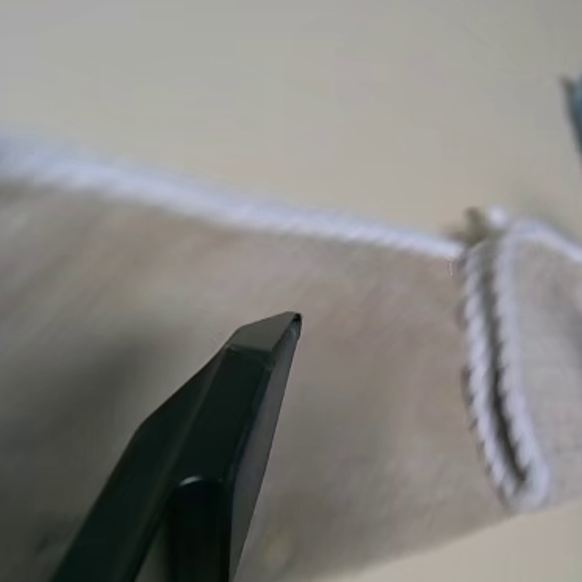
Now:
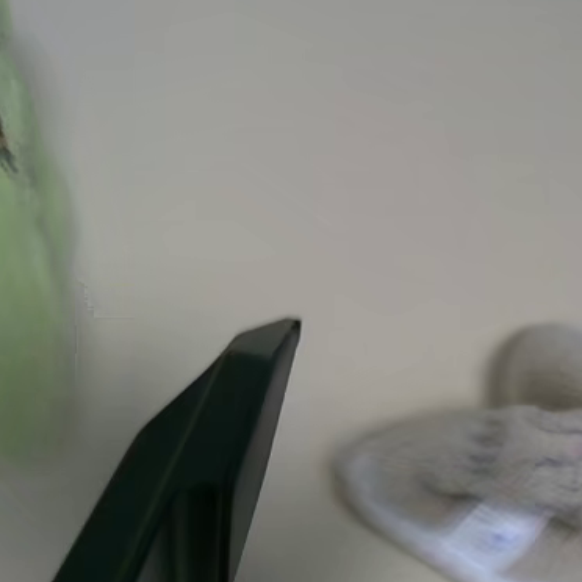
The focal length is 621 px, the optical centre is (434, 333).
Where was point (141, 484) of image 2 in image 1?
on the gripper
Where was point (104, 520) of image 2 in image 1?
on the gripper
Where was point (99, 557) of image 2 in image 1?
on the gripper
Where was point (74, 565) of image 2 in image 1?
on the gripper
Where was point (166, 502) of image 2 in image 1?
on the gripper
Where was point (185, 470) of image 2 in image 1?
on the gripper
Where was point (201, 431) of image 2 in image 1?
on the gripper
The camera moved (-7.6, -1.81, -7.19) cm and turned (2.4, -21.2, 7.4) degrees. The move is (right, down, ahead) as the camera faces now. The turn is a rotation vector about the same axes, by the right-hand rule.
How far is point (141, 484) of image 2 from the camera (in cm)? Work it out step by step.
Match in image 1: it moves with the camera, so can't triangulate
Depth by eye: about 7.6 cm
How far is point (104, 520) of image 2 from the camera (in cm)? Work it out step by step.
Match in image 1: it moves with the camera, so can't triangulate
Depth by eye: about 7.1 cm
